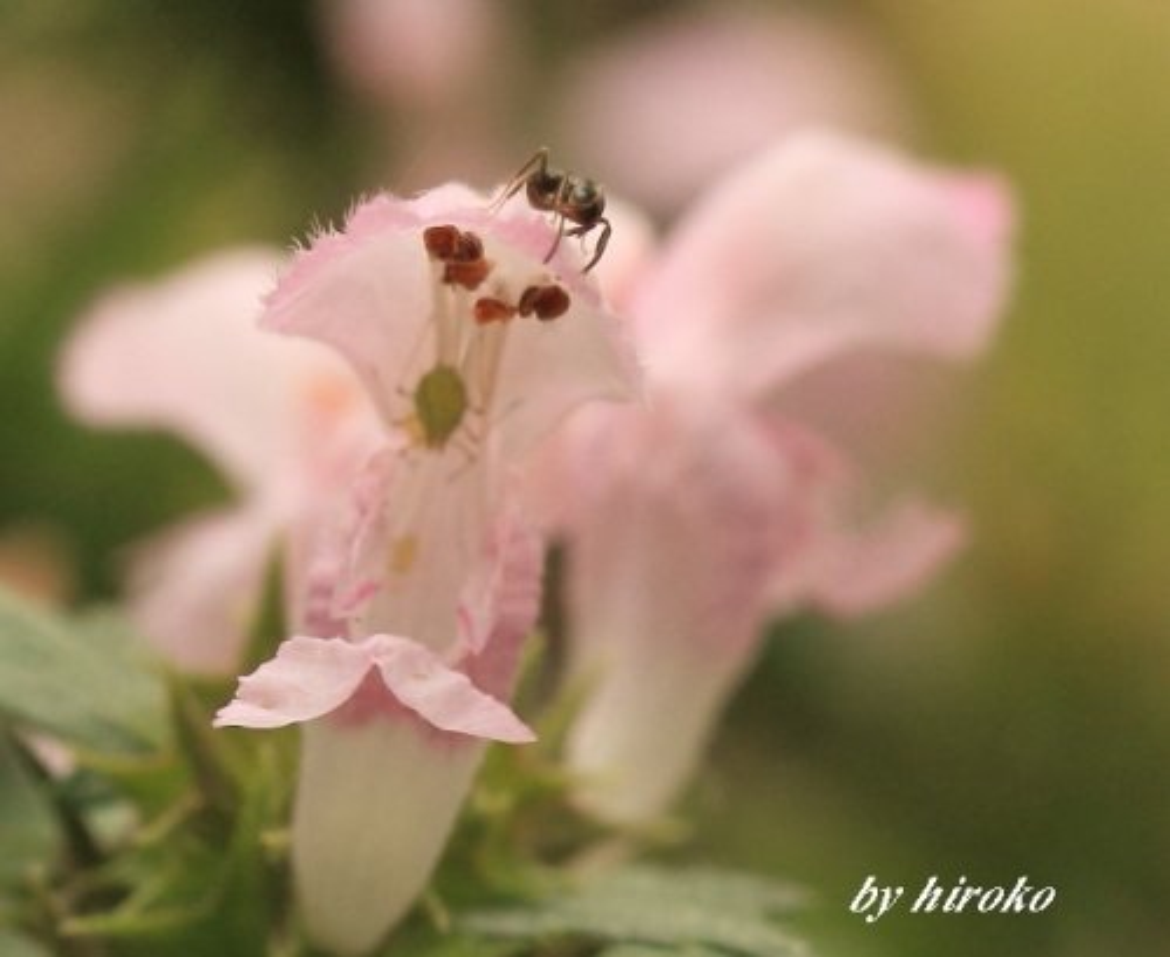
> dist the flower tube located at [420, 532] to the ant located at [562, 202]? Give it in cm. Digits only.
1.3
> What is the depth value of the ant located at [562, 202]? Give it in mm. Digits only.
118
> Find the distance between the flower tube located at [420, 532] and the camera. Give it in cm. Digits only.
11.5
